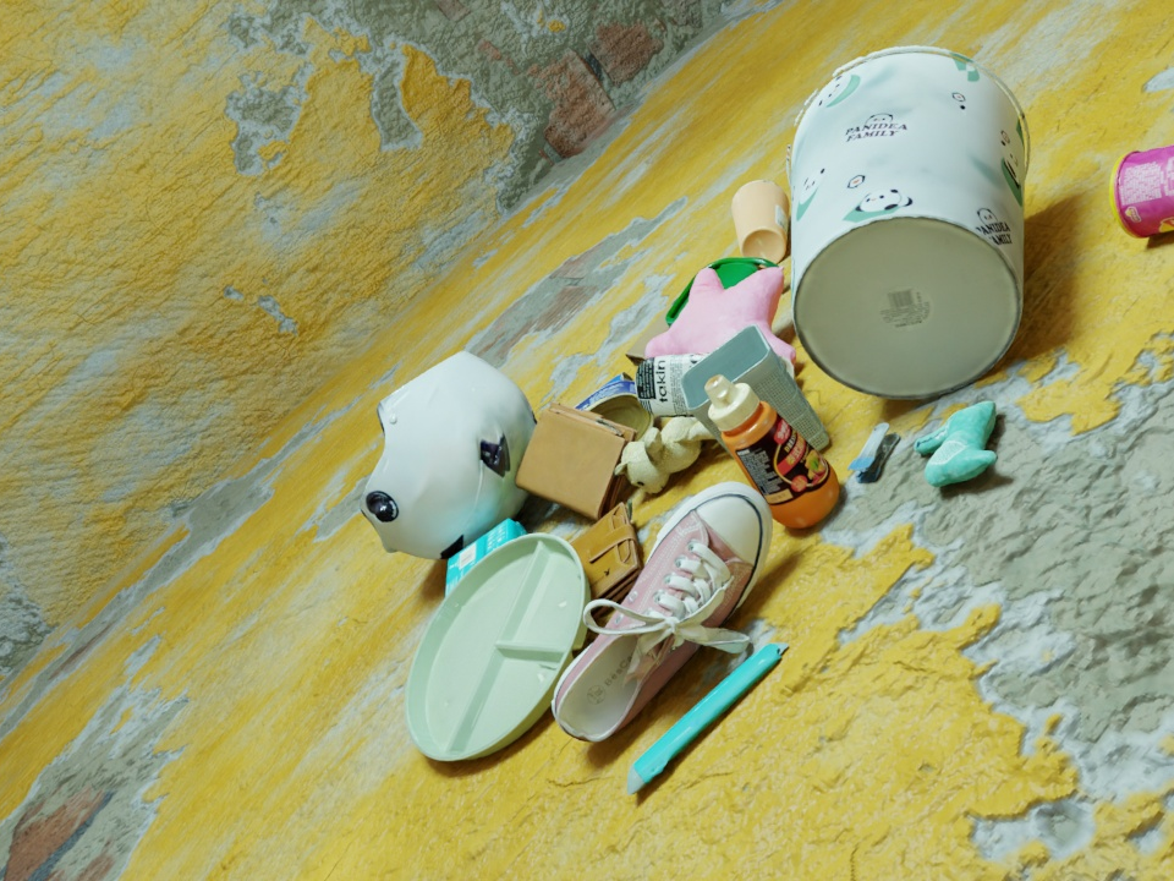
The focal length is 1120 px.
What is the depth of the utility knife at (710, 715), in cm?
82.0
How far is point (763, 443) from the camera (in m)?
0.882
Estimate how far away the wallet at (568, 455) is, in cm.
121.4
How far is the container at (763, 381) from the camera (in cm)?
102.1
